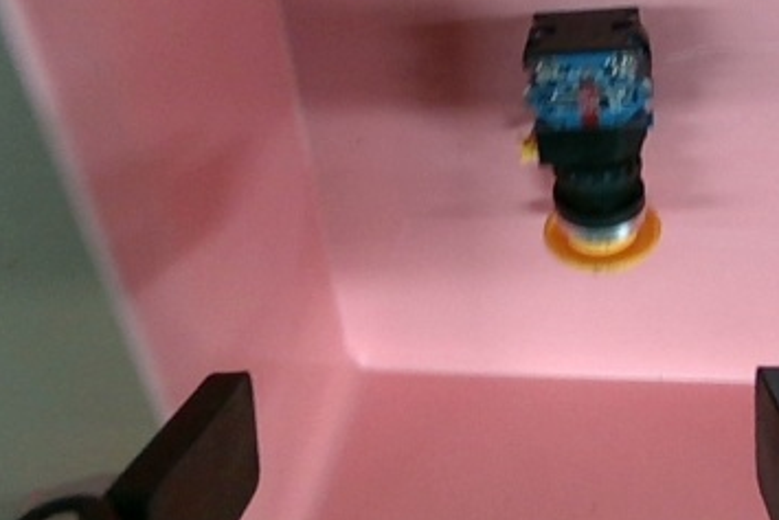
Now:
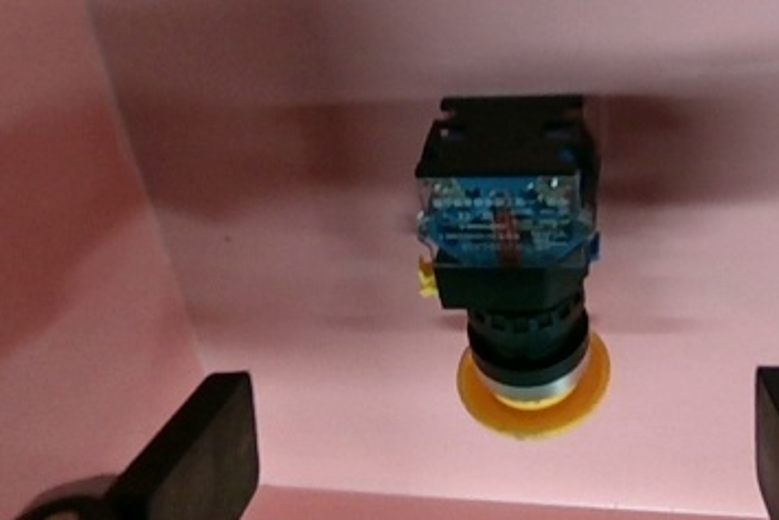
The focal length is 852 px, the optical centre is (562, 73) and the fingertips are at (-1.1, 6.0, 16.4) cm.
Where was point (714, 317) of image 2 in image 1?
[740, 192]
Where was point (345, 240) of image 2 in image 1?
[454, 137]
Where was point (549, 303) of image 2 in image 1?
[619, 157]
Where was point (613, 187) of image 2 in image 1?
[663, 80]
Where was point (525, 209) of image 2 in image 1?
[603, 80]
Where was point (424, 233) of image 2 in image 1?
[527, 106]
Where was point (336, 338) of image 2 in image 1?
[440, 228]
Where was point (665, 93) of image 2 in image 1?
[698, 5]
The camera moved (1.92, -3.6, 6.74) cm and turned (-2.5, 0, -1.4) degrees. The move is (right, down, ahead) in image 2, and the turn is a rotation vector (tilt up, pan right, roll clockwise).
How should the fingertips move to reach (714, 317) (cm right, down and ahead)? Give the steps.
Match in image 1: (740, 192)
Lens distortion: small
Without the rotation = (740, 192) rotated by (2.5, 0, 1.4) degrees = (737, 159)
Disparity in y = 159 - 317 = -158 px
Pixels from centre = 159 - 73 = 86 px
Depth = (focal length * move down - pixels from centre * move ahead) / disparity = (852 * (-3.6) - 86 * 6.74) / (-158) = (-3067.2 - 579.64) / (-158) = -3646.84 / (-158) = 23.1 cm
Right of the camera = (x - centre x) * depth / focal length = (714 - 562) * 23.1 / 852 = 4.1 cm
Down from the camera = (y - centre y) * depth / focal length = (317 - 73) * 23.1 / 852 = 6.6 cm
From the fingertips = (right, down, depth) - fingertips = (4.1, 6.6, 23.1) - (-1.1, 6.0, 16.4) = (5.2, 0.6, 6.7) cm
Is that point where the fingertips would close? no
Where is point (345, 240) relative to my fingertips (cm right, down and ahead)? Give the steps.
Match in image 1: (454, 137)
Lens distortion: small
Without the rotation = (454, 137) rotated by (2.5, 0, 1.4) degrees = (453, 97)
Disparity in y = 97 - 240 = -143 px
Pixels from centre = 97 - 73 = 24 px
Depth = (focal length * move down - pixels from centre * move ahead) / disparity = (852 * (-3.6) - 24 * 6.74) / (-143) = (-3067.2 - 161.76) / (-143) = -3228.96 / (-143) = 22.6 cm
Right of the camera = (x - centre x) * depth / focal length = (345 - 562) * 22.6 / 852 = -5.8 cm
Down from the camera = (y - centre y) * depth / focal length = (240 - 73) * 22.6 / 852 = 4.4 cm
From the fingertips = (right, down, depth) - fingertips = (-5.8, 4.4, 22.6) - (-1.1, 6.0, 16.4) = (-4.7, -1.6, 6.2) cm
Is that point where the fingertips would close? no
